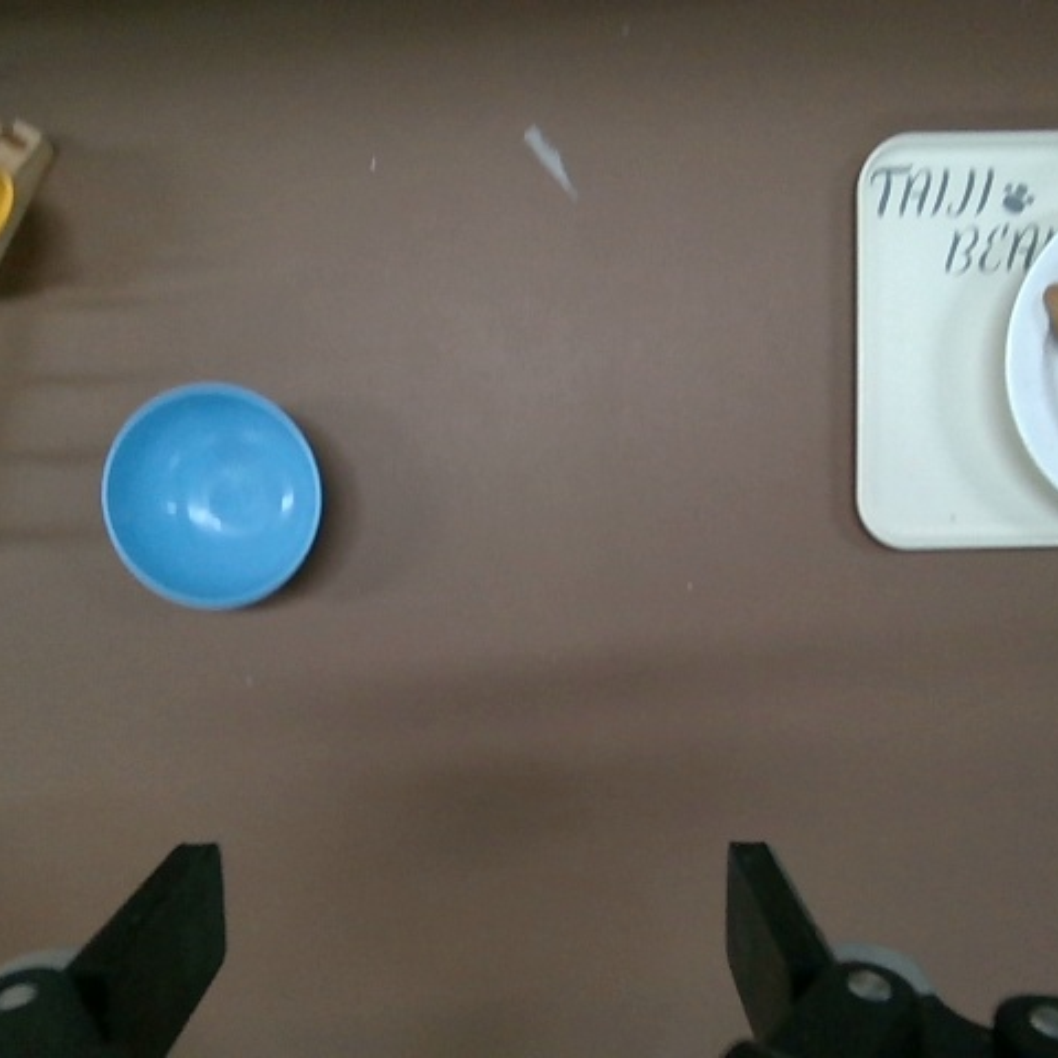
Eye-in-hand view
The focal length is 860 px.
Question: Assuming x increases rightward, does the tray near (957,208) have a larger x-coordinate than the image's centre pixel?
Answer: Yes.

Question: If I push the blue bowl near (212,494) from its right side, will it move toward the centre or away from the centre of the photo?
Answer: Away from the centre.

